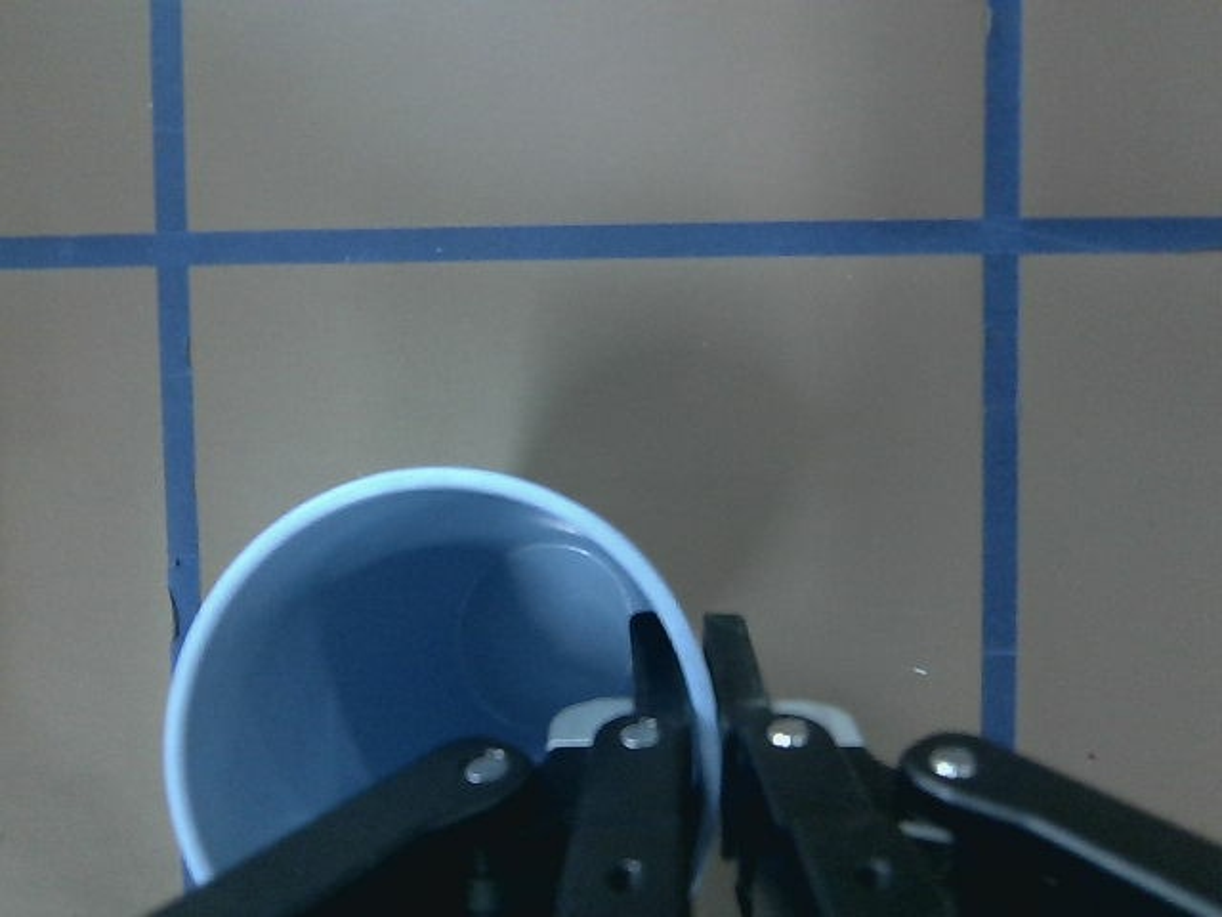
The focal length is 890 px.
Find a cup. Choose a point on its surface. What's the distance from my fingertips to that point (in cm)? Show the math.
Where the fingertips would meet: at (690, 672), depth ≈ 15.9 cm
Cup: at (422, 610), depth ≈ 20.7 cm
Forward = object depth − fingertip depth = 20.7 − 15.9 = 4.8 cm
Right of the fingertips ≈ -5.9 cm
Down from the fingertips ≈ -0.3 cm
Straight-line distance = √(forward² + right² + down²) = √(4.8² + (-5.9)² + (-0.3)²) = 7.6 cm
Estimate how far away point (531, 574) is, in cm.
23.1
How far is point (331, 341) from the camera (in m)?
0.260
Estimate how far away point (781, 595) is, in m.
0.255
